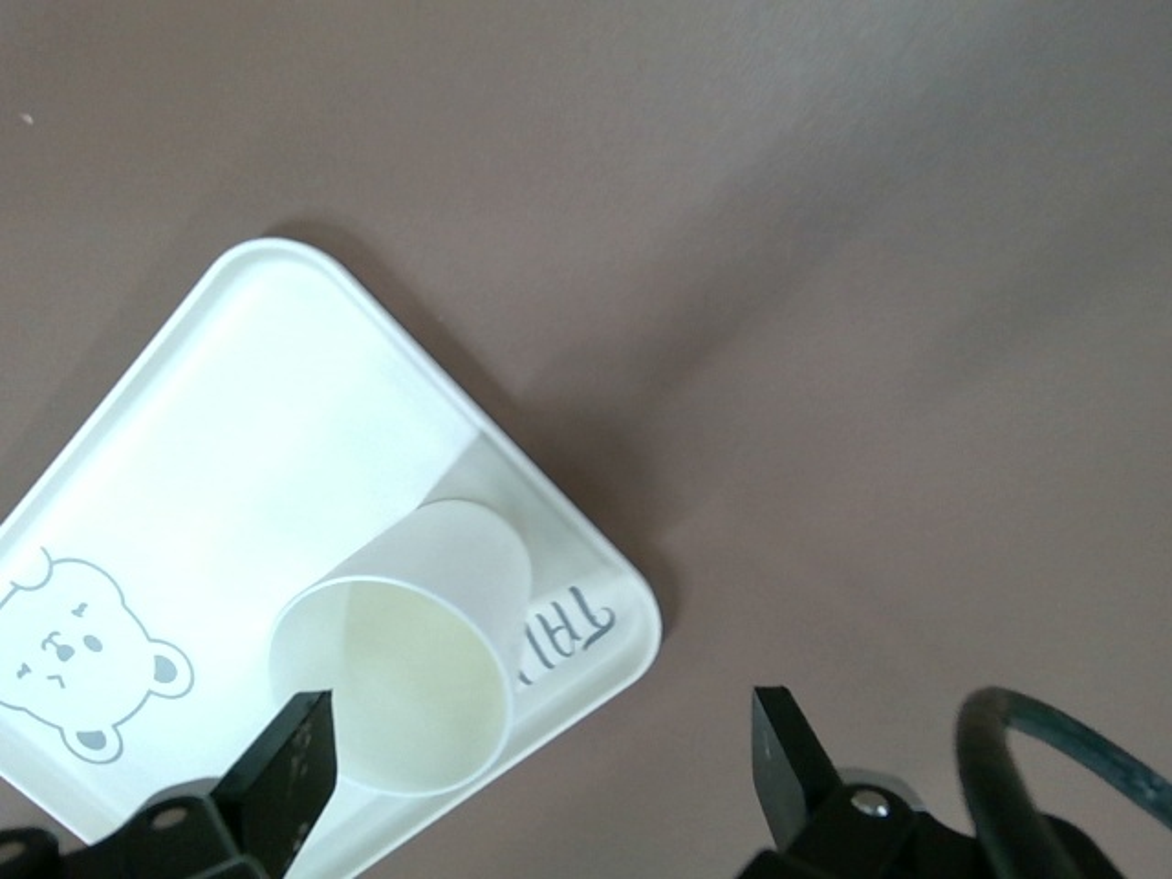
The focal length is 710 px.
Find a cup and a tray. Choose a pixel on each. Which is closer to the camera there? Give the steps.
Cup: at (416, 585), depth: about 20.3 cm
Tray: at (282, 422), depth: about 27.5 cm
Depths: 20.3 < 27.5
Closer to the camera: cup
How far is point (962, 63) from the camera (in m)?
0.215
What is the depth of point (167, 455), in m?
0.286
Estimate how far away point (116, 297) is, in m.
0.271
